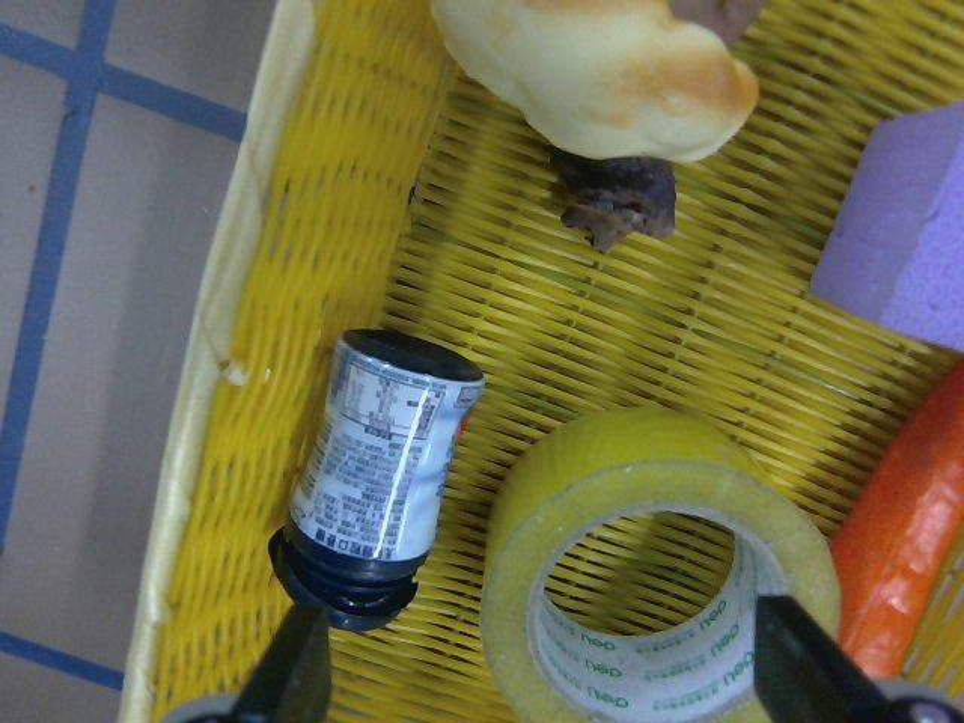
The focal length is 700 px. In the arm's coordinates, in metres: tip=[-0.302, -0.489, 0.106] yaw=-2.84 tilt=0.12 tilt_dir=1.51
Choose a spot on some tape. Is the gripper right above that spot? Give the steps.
Tape: at (610, 466)
Going straight down, the gripper lands at: (532, 517)
Error right in the image ≈ 0.024 m
Error up in the image ≈ 0.016 m
Image right, in the arm's axes = (cos(yaw), sin(yaw)) = (cos(-2.84), sin(-2.84)) = (-0.955, -0.297)
Image up, in the arm's axes = (-sin(yaw), cos(yaw)) = (0.297, -0.955)
Move = error right × image right + error up × image up = 0.024 × (-0.955, -0.297) + 0.016 × (0.297, -0.955) = (-0.018, -0.022) m
Target = tip + move = (-0.302, -0.489) + (-0.018, -0.022) = (-0.320, -0.511) m
Distance to move = √((-0.018)² + (-0.022)²) = 0.028 m
Lined up (within 0.02 m)? 0.028 ≥ 0.02, so no
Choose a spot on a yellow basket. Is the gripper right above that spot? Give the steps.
Yellow basket: at (698, 323)
Going straight down, the gripper lands at: (532, 517)
Error right in the image ≈ 0.060 m
Error up in the image ≈ 0.052 m
Image right, in the arm's axes = (cos(yaw), sin(yaw)) = (cos(-2.84), sin(-2.84)) = (-0.955, -0.297)
Image up, in the arm's axes = (-sin(yaw), cos(yaw)) = (0.297, -0.955)
Move = error right × image right + error up × image up = 0.060 × (-0.955, -0.297) + 0.052 × (0.297, -0.955) = (-0.042, -0.067) m
Target = tip + move = (-0.302, -0.489) + (-0.042, -0.067) = (-0.344, -0.556) m
Distance to move = √((-0.042)² + (-0.067)²) = 0.079 m
Lined up (within 0.02 m)? 0.079 ≥ 0.02, so no
